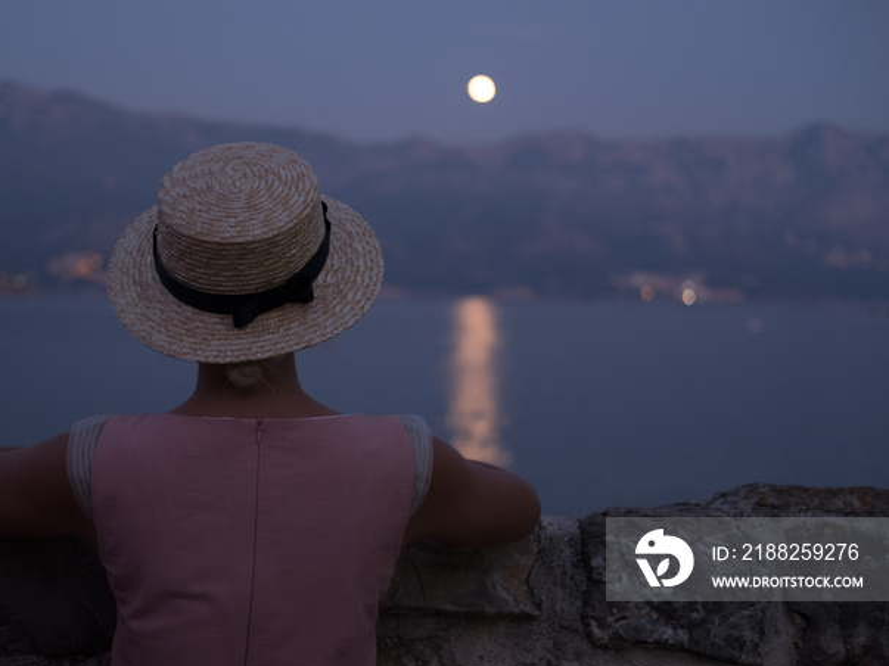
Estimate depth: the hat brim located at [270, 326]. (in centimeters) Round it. 135 centimeters
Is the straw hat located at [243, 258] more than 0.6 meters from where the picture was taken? yes
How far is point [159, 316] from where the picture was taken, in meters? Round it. 1.39 meters
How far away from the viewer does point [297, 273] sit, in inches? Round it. 54 inches
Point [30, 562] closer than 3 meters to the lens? yes
